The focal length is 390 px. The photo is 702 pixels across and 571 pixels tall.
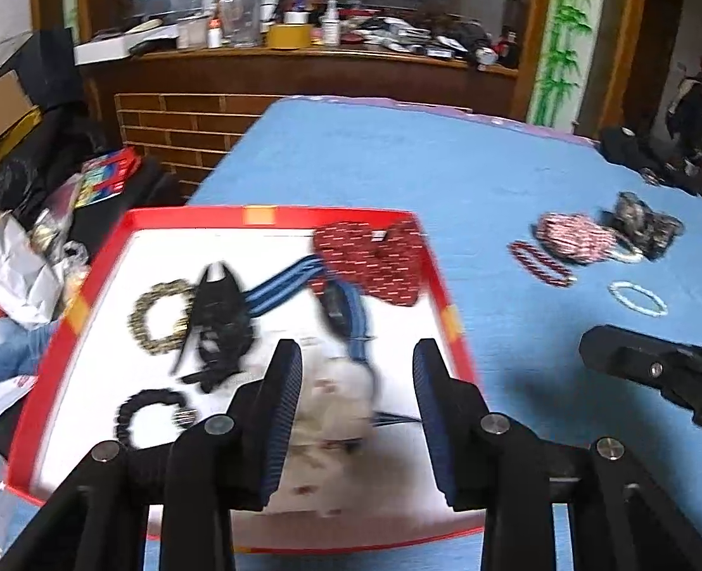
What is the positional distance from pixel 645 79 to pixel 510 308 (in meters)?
4.946

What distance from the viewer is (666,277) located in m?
0.349

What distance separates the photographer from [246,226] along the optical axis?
13.18 inches

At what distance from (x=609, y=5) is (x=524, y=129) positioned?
1.759 ft

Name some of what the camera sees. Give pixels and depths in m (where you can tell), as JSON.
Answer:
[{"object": "black scrunchie", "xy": [151, 413], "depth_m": 0.200}, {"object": "black bow", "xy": [220, 315], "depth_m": 0.228}, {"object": "blue striped band", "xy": [287, 286]}, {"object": "blue-covered table", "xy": [426, 169], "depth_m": 0.484}, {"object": "gold-and-black scrunchie", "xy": [160, 318], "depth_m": 0.254}, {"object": "red-rimmed tray", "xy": [442, 296], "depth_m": 0.270}]

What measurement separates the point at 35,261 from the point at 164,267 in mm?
567

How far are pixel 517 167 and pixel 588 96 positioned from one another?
634mm

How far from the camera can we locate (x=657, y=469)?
187 mm

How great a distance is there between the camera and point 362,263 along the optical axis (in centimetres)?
27.4

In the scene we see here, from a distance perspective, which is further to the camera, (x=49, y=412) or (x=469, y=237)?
(x=469, y=237)

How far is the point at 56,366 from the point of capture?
197 mm

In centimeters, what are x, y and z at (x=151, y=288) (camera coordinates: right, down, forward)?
(-15.1, 0.5, 26.8)

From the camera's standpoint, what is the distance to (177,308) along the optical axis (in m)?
0.262

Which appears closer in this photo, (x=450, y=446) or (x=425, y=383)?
(x=450, y=446)

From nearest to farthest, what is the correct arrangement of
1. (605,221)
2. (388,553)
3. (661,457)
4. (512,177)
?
(388,553), (661,457), (605,221), (512,177)

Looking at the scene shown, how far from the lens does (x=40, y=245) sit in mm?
687

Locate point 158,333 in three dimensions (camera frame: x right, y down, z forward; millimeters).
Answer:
(-132, 35, 244)

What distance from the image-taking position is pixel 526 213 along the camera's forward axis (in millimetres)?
424
